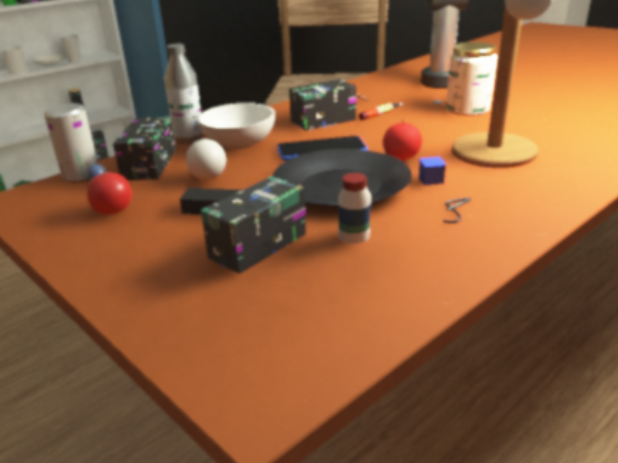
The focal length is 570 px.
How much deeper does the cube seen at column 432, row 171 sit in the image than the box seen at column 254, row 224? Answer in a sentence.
How much farther the cube seen at column 432, row 171 is than the box seen at column 254, row 224 from the camera: 20.5 cm.

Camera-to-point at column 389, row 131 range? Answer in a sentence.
The scene depth at the point at column 389, row 131 is 99.8 cm.

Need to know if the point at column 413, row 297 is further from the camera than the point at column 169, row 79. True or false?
false

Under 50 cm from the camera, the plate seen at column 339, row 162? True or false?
false

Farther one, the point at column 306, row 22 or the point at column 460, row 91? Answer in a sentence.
Of the point at column 306, row 22 and the point at column 460, row 91, the one sitting further away is the point at column 306, row 22.

